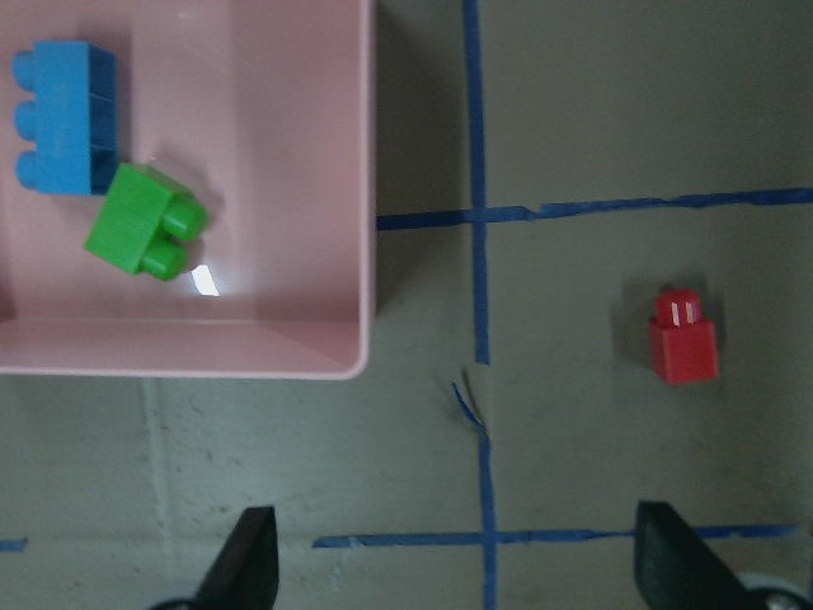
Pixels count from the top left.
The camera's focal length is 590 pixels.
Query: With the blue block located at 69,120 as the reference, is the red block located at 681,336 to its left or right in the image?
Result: right
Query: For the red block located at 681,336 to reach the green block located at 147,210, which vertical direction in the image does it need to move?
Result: up
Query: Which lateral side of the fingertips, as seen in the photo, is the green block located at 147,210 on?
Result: left
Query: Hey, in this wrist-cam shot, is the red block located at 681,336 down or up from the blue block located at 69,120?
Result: down
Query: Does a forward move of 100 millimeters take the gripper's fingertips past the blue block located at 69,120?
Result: no
